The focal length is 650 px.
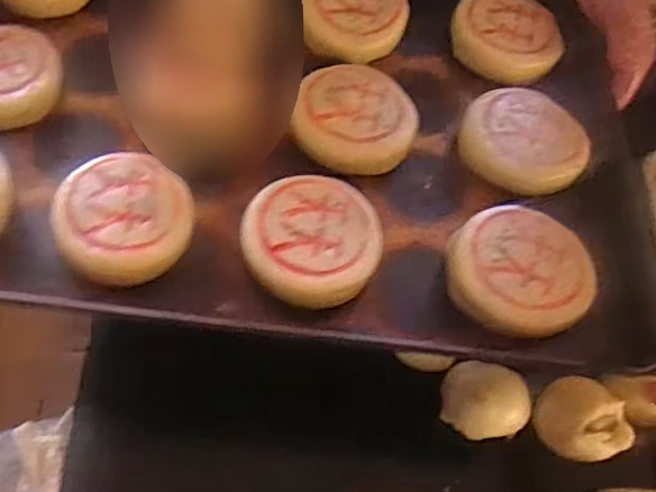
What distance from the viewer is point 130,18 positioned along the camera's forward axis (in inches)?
23.85

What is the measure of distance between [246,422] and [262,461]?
0.057 m

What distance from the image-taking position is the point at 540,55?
23.74 inches

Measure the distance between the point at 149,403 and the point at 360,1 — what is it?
587 millimetres

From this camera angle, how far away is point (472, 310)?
0.462 meters

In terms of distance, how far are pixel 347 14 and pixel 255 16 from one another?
0.092 m

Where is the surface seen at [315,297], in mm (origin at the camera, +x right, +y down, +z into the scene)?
(-10, 36, 451)

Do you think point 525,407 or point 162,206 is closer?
point 162,206

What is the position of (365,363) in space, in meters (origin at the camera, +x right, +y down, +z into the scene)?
(0.050, 0.163, 0.909)

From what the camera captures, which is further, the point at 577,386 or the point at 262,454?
the point at 262,454

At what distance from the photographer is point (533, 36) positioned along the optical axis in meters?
0.610

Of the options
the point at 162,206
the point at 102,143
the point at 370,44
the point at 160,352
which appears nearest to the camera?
the point at 162,206

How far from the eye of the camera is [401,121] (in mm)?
533

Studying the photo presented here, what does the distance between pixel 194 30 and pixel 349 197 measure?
0.818 feet

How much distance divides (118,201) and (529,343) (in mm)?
312

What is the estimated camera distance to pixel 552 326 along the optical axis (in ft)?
1.486

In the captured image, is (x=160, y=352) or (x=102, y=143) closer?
(x=102, y=143)

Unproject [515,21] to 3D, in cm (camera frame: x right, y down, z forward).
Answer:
(16.8, -20.4, 61.4)

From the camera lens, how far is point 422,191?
1.762 ft

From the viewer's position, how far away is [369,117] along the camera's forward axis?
0.527 meters

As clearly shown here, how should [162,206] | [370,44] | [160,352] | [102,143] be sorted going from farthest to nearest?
[160,352], [370,44], [102,143], [162,206]

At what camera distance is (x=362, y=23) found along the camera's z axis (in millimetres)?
576

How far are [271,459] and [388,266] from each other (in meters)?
0.516
